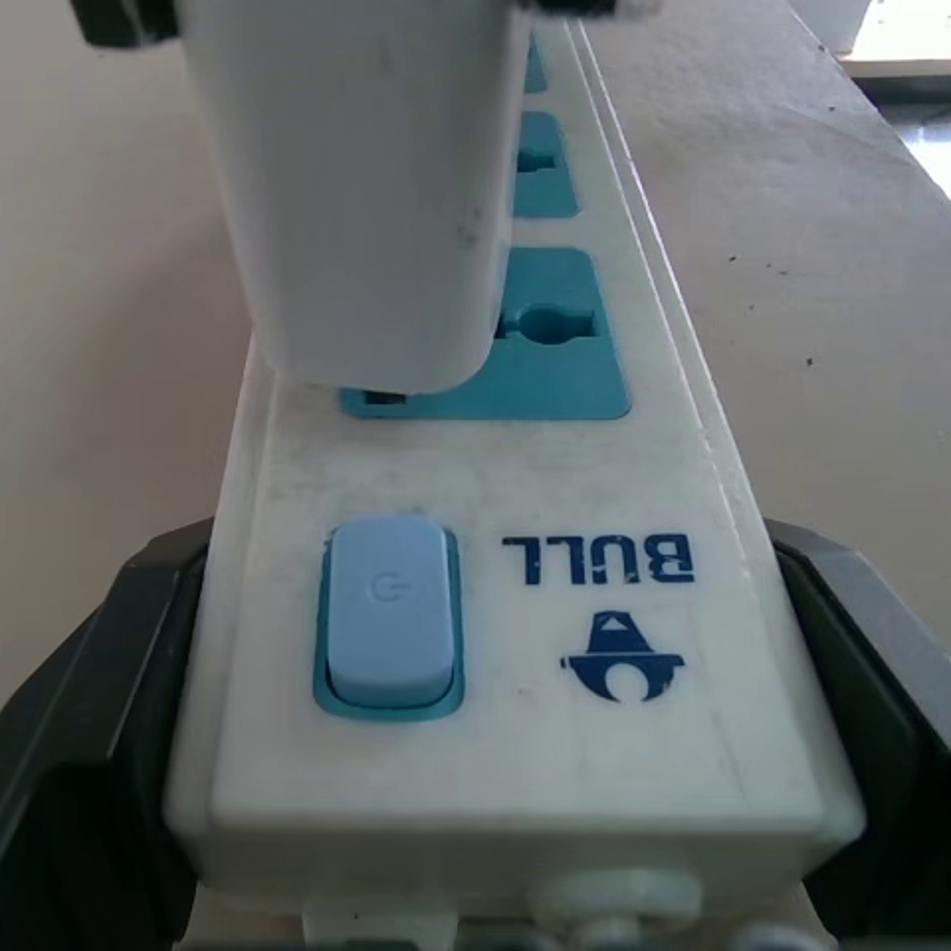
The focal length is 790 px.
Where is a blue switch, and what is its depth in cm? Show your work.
Position in the image: (387, 593)
Edge pixels: (389, 516), (389, 718)
Size in the image = 718 - 516 = 202 px
True size ~ 1.9 cm
Distance = focal length * true size / size in the image = 790 * 1.9 / 202 = 7.4 cm
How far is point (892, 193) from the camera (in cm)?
17.5
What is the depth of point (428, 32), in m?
0.052
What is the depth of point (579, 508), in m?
0.081
